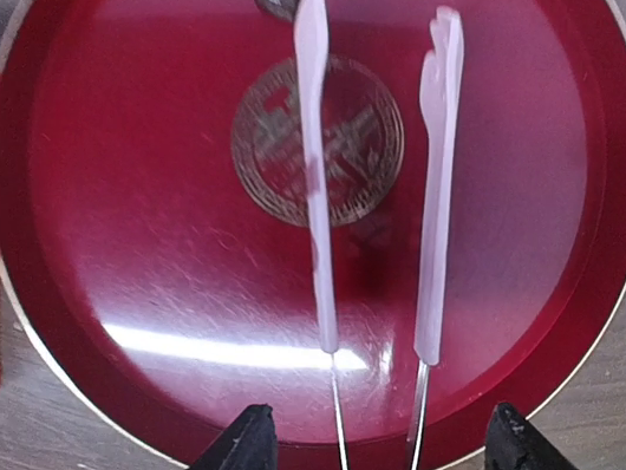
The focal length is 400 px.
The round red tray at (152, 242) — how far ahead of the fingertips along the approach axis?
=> 0.070 m
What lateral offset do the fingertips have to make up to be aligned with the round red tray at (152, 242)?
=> left 0.095 m
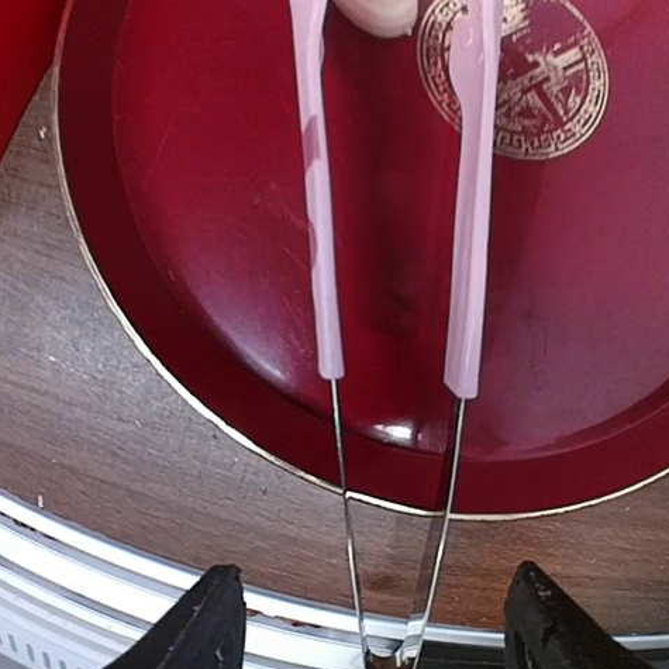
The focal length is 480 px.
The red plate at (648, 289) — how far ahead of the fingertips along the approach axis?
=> 0.087 m
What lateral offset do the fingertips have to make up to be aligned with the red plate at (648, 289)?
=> right 0.102 m
